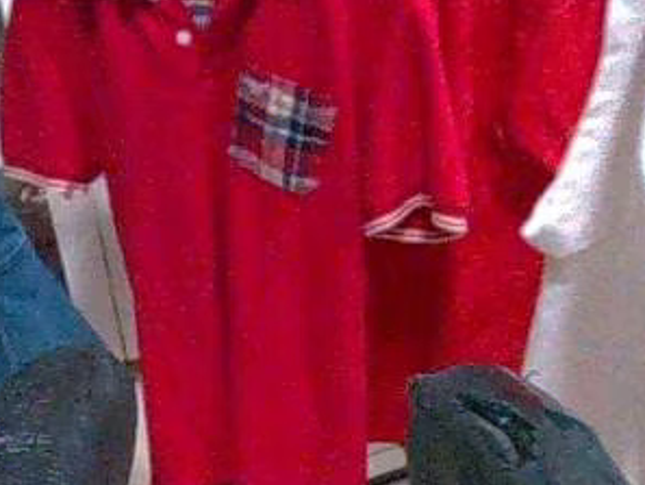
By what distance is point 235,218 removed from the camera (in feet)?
2.522

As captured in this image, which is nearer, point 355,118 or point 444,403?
point 444,403

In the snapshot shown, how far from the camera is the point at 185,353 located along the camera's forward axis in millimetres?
836

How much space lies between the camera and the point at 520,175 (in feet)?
2.536

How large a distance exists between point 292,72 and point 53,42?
0.224 m

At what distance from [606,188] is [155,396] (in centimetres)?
54.2

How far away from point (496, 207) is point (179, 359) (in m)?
0.320

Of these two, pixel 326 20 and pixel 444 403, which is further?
pixel 326 20

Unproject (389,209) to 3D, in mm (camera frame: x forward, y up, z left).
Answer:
(711, 24, -52)

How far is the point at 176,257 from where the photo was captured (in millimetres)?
799

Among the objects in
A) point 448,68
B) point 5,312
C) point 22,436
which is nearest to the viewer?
point 22,436

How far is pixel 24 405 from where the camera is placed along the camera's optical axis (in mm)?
79

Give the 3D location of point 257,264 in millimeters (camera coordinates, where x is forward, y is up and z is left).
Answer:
(781, -20, 57)

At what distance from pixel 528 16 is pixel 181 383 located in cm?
44.3

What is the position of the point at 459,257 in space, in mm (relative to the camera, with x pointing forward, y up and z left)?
(817, -15, -121)

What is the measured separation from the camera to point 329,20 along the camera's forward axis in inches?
26.39

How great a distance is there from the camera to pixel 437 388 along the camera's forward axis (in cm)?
9.5

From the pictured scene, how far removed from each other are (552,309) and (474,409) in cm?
44.0

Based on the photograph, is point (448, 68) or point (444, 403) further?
point (448, 68)

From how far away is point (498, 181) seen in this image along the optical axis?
2.576 ft

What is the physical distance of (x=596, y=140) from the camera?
1.476 ft

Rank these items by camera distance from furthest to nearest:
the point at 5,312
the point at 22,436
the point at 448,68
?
1. the point at 448,68
2. the point at 5,312
3. the point at 22,436

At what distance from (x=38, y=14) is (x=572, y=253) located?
0.506 meters
